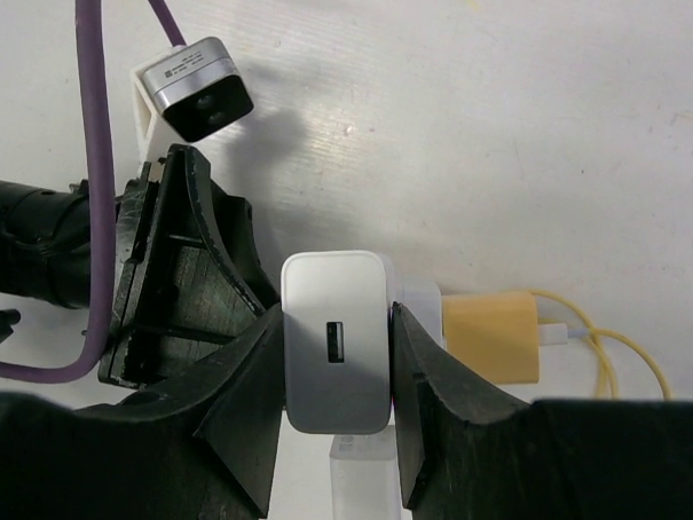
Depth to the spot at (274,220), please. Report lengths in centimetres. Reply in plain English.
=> The spot at (274,220) sits 28.8 cm from the camera.
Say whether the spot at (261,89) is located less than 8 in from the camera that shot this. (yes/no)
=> no
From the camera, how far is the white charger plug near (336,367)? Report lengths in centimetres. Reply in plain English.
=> The range from the camera to the white charger plug near (336,367) is 12.8 cm.
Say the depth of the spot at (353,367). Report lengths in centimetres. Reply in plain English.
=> In camera coordinates, the spot at (353,367) has a depth of 12.7 cm.
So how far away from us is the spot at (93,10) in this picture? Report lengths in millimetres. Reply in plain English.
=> Looking through the camera, the spot at (93,10) is about 164 mm away.
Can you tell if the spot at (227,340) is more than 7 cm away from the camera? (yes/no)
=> yes
